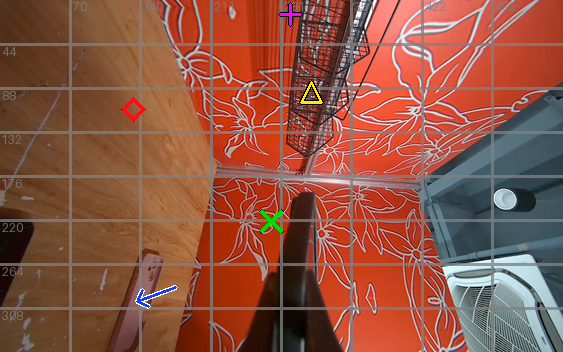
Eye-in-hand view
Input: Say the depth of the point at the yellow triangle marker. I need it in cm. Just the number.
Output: 54.3
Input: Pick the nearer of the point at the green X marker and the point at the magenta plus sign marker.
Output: point at the magenta plus sign marker
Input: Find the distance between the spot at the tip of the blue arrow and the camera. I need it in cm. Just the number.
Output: 36.1
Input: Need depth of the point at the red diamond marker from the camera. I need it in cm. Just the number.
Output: 32.8
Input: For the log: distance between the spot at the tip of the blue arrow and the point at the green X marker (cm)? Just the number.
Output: 50.0
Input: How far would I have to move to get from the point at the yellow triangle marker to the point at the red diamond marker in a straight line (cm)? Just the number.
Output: 40.1
